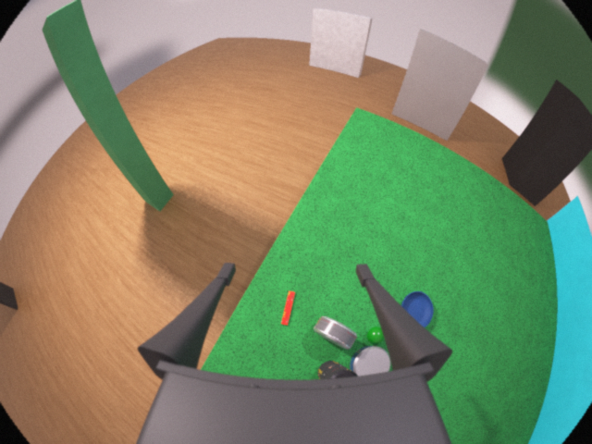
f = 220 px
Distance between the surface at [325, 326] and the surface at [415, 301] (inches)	10.0 inches
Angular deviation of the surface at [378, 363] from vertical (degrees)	90 deg
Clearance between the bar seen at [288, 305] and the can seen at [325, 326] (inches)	2.4 inches
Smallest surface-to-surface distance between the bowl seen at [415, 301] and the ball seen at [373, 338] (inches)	2.2 inches
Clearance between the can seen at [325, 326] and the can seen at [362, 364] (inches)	1.1 inches
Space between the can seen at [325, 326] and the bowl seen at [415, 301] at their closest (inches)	4.9 inches
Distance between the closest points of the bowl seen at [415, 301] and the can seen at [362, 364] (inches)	3.1 inches
